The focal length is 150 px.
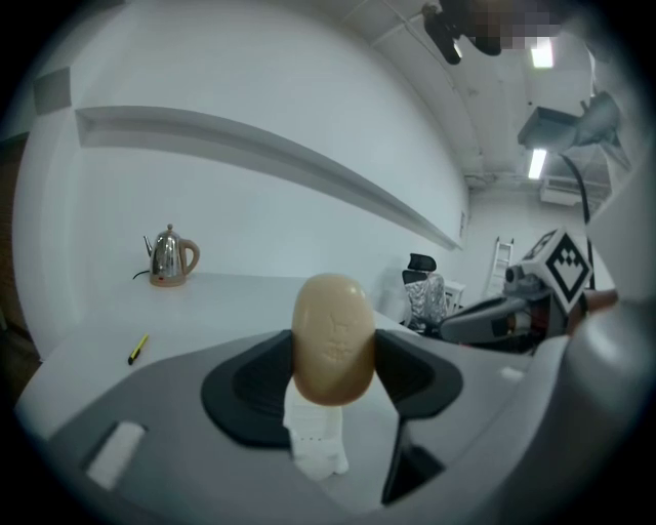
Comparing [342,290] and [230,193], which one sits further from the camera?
[230,193]

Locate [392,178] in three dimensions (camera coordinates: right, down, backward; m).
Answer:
(0.492, -0.631, -1.097)

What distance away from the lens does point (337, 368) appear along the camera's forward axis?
0.258 feet

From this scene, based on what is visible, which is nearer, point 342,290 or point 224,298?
point 342,290

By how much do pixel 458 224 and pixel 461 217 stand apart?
1.125 ft

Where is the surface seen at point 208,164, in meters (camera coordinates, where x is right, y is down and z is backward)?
(-0.590, -0.458, -0.568)

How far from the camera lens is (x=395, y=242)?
1.520m

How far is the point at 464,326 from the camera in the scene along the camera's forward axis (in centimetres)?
12.8

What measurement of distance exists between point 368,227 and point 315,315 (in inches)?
48.94

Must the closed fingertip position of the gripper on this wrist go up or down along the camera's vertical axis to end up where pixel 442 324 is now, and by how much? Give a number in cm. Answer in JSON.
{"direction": "down", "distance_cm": 2.6}

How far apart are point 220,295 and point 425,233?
2.309 metres

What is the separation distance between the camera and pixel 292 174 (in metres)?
0.822

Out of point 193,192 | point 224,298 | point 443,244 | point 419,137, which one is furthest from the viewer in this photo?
point 443,244

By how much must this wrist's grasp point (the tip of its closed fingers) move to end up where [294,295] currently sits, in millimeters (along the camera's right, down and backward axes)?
(-163, 112, -553)

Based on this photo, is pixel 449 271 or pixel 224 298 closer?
pixel 224 298

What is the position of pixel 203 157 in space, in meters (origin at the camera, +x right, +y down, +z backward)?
(-0.613, -0.491, -0.544)

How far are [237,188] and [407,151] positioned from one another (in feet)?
4.729

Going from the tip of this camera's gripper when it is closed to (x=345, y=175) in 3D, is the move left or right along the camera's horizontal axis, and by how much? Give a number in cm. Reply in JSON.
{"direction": "right", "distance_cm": 9.9}

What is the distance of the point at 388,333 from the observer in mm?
82

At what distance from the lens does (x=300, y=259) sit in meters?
0.966

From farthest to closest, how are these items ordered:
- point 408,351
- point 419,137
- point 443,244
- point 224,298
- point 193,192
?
point 443,244
point 419,137
point 193,192
point 224,298
point 408,351

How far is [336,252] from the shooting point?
1.115m

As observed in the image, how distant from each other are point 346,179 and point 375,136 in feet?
1.335

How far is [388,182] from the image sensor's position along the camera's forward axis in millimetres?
1081

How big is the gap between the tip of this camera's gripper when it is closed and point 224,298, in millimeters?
543

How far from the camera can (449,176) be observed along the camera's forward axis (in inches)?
76.48

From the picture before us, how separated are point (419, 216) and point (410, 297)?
0.902 meters
